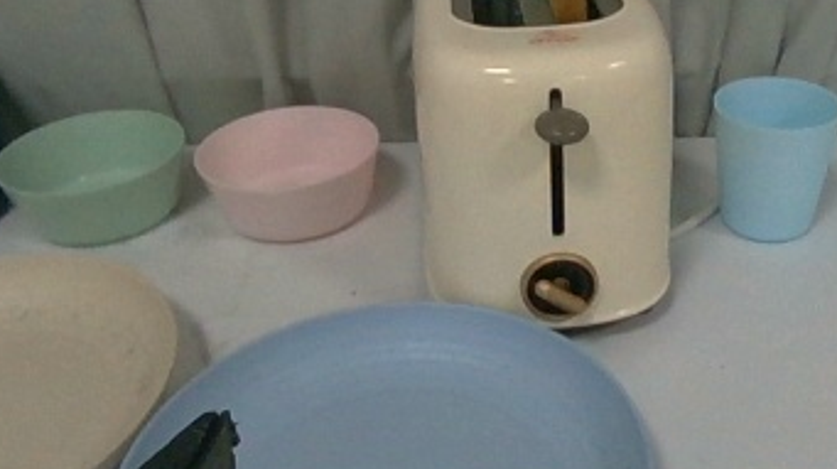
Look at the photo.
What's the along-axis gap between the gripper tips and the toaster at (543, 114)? Roughly 12.9 in ahead of the tips.
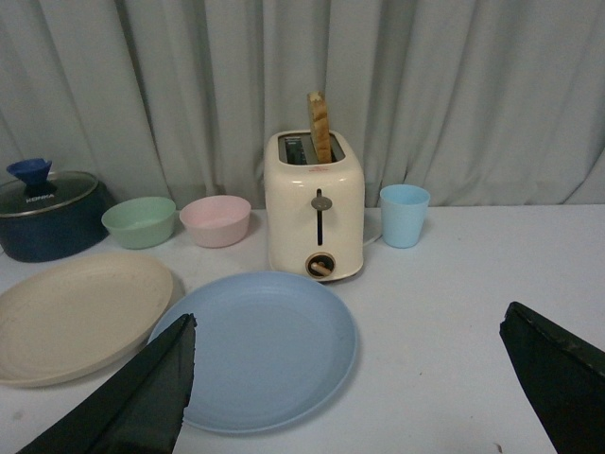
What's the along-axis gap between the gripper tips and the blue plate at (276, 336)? Roughly 9.5 in ahead of the tips.
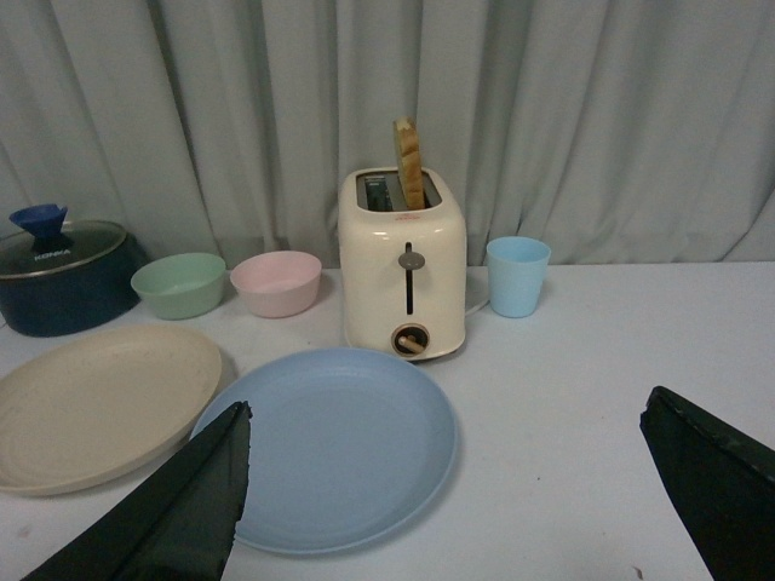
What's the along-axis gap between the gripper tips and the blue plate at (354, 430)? Roughly 9.5 in ahead of the tips.
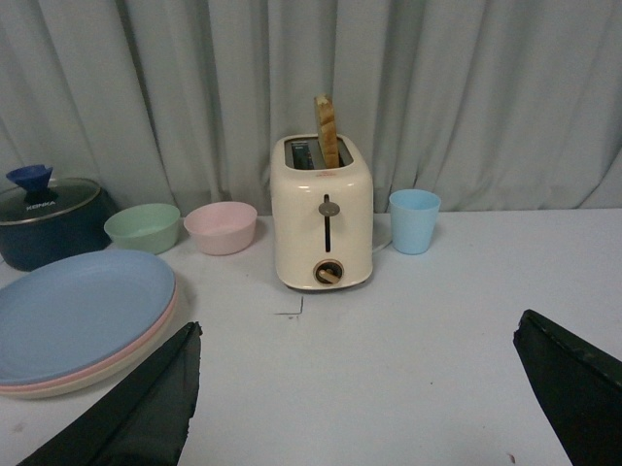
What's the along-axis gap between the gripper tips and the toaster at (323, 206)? Roughly 12.6 in ahead of the tips.
